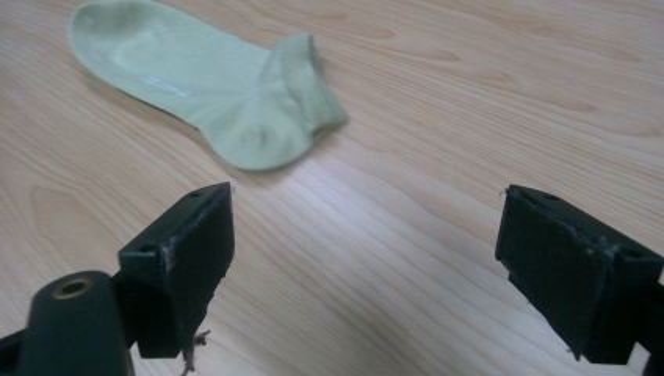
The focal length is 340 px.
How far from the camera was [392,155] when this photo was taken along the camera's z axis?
0.618ft

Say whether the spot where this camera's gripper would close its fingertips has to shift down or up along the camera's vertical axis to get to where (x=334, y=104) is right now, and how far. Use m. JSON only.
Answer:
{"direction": "up", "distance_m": 0.056}

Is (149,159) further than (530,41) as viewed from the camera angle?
No

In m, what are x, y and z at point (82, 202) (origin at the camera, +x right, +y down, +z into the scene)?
(-0.135, 0.008, 0.183)

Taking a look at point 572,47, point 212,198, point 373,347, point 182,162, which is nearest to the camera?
point 212,198

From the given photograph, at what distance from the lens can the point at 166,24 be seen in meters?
0.245

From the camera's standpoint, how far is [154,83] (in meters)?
0.217

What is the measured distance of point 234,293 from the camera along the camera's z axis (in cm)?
15.3

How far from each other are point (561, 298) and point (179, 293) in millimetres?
80

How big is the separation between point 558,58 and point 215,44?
0.233m

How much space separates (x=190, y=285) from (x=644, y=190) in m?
0.213

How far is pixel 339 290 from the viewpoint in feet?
0.496

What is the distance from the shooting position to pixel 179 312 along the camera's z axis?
67mm

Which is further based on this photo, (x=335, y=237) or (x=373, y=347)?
(x=335, y=237)

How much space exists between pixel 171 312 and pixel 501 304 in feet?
0.438

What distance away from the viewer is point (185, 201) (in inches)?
3.30

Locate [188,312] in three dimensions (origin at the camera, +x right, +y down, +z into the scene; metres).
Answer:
(-0.030, 0.026, 0.071)

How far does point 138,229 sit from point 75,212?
0.040 meters

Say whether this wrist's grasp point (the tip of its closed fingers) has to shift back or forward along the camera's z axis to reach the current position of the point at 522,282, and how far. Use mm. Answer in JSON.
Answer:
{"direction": "back", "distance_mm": 26}

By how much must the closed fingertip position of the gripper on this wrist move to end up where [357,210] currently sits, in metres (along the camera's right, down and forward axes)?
(0.004, 0.005, 0.059)

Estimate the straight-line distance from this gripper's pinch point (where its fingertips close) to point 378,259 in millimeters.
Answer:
54

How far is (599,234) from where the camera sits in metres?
0.067

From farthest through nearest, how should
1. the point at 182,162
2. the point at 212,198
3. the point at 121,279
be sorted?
the point at 182,162 > the point at 212,198 > the point at 121,279

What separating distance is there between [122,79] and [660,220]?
12.18 inches

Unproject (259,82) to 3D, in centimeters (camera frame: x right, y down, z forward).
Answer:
(-4.4, -6.5, 20.9)

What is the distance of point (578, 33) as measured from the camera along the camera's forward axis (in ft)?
0.777

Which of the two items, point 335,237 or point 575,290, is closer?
point 575,290
